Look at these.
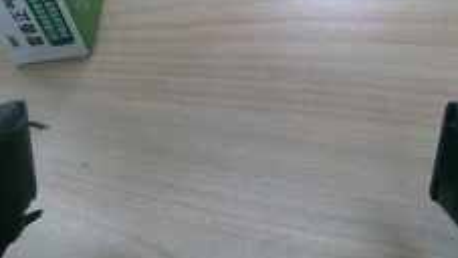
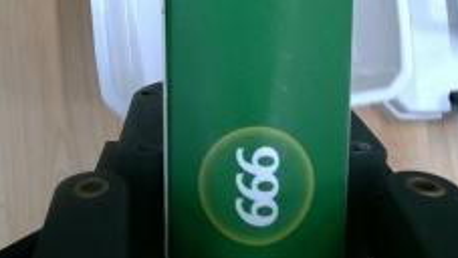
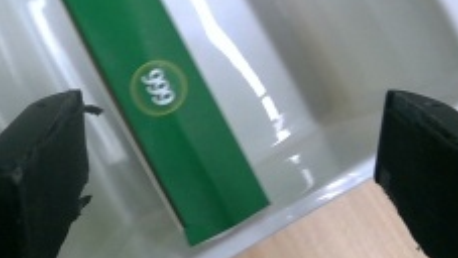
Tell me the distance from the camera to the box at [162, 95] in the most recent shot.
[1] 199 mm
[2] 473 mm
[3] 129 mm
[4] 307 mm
3

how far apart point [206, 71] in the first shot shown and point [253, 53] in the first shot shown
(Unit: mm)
17 mm

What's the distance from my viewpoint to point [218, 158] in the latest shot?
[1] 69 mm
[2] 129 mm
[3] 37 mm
2

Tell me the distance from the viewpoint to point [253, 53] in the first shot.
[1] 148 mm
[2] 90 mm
1

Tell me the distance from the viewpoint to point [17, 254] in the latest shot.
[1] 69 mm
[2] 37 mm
1

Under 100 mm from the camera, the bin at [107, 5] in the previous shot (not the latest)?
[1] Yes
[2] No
2

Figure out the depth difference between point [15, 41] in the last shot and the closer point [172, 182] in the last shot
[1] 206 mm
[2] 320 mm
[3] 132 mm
3

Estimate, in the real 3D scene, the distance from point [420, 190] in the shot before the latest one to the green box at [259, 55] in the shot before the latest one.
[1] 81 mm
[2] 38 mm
2

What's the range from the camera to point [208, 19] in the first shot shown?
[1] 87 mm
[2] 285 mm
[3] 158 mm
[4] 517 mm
3

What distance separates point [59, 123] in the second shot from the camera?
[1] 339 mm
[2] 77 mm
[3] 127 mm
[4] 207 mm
1

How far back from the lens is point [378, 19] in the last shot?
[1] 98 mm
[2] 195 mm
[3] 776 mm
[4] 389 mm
2

